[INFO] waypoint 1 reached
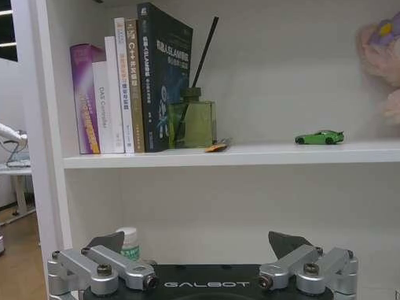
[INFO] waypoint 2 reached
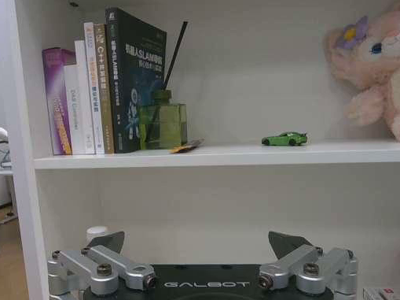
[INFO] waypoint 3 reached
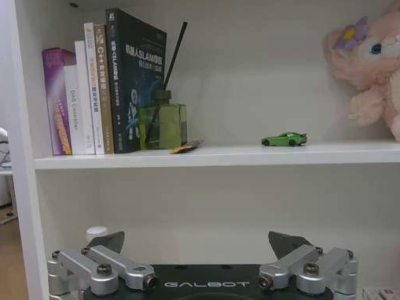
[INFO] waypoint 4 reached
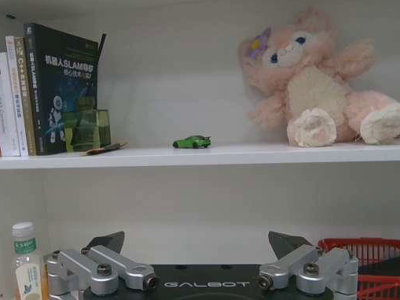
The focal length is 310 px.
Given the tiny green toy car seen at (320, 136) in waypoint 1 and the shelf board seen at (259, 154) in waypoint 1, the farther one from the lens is the tiny green toy car.
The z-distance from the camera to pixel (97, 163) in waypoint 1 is 52.6cm.
